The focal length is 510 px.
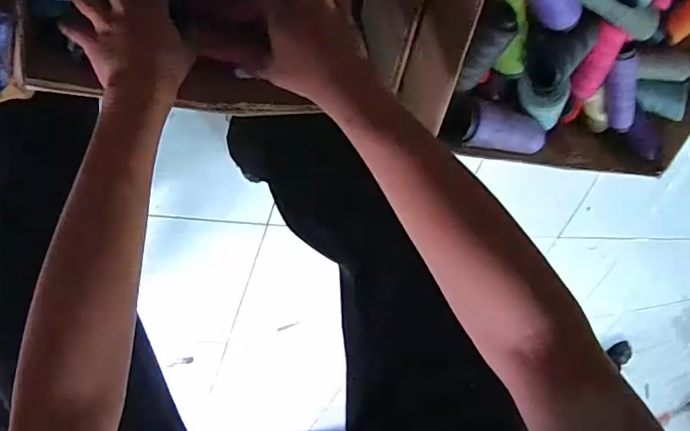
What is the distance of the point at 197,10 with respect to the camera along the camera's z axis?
1.476 feet

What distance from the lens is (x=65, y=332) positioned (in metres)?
0.244

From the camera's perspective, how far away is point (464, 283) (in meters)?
0.312

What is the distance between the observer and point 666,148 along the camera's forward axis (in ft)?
2.085

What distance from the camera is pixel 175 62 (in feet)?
1.227

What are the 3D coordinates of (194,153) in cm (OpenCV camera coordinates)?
(-25.4, -10.4, 83.6)

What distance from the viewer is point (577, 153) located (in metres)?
0.594

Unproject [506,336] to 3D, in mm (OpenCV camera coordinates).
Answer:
(95, 70, 280)

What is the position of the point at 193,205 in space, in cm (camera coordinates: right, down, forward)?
(-27.0, -1.7, 89.0)

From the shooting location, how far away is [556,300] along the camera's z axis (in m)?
0.275

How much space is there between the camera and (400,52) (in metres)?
0.472

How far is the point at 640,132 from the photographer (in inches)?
25.19
